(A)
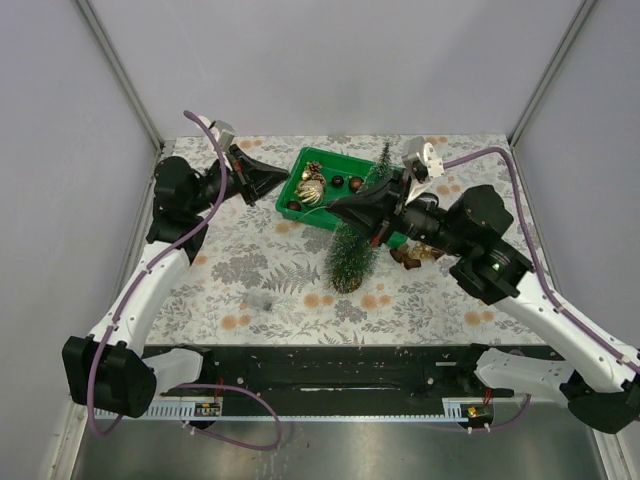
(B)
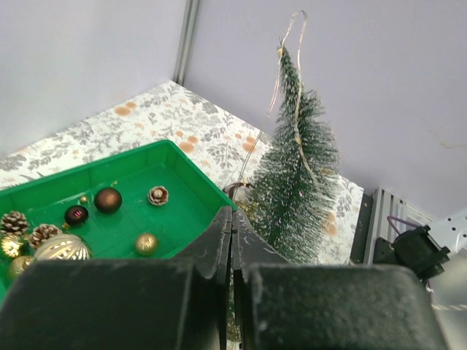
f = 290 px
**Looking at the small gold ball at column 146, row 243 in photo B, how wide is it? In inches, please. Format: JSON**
{"answer_in": 1.4}

